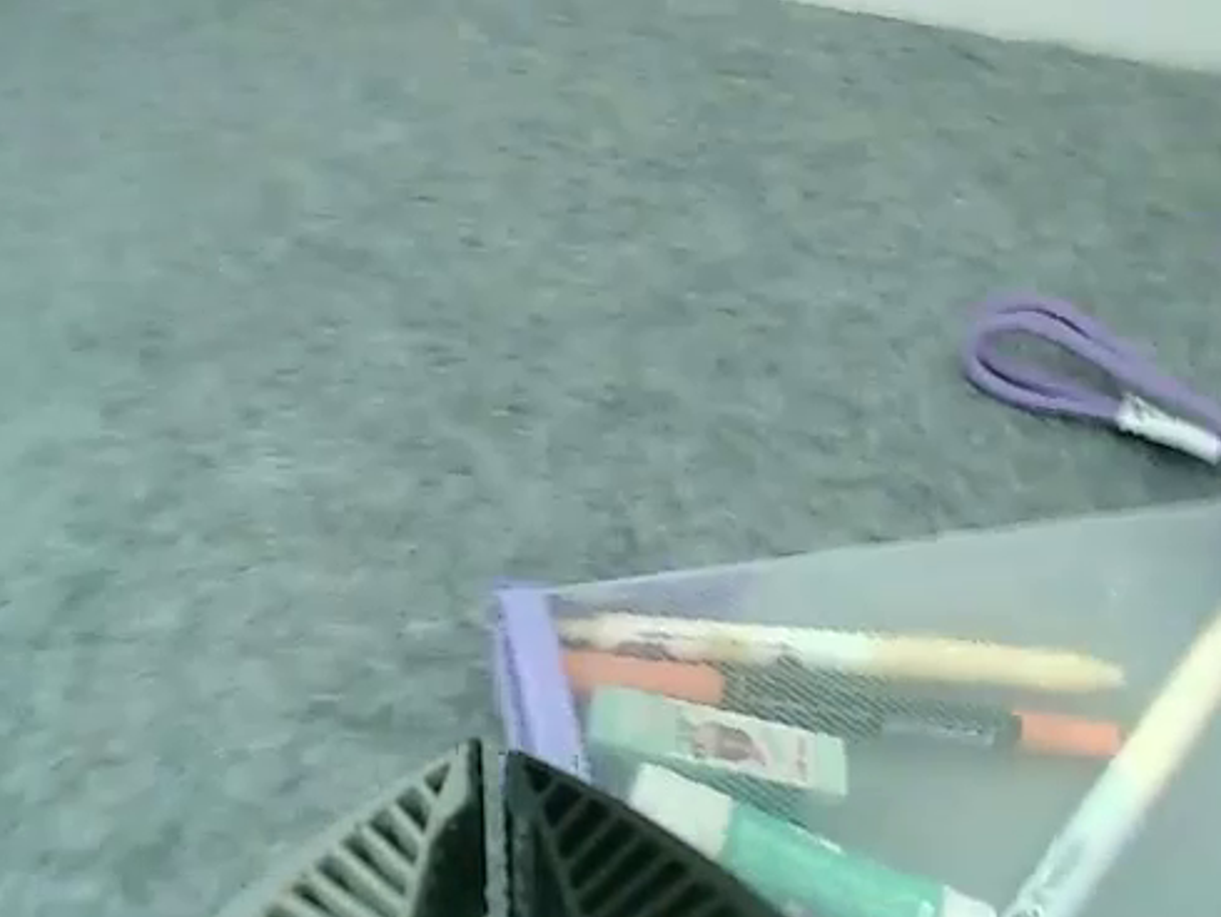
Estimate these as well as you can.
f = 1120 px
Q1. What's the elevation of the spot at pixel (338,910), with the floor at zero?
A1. Approximately 13.4 centimeters.

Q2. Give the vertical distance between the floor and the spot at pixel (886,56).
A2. Approximately 0.0 centimeters.

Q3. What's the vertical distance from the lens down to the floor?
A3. Approximately 23.7 centimeters.

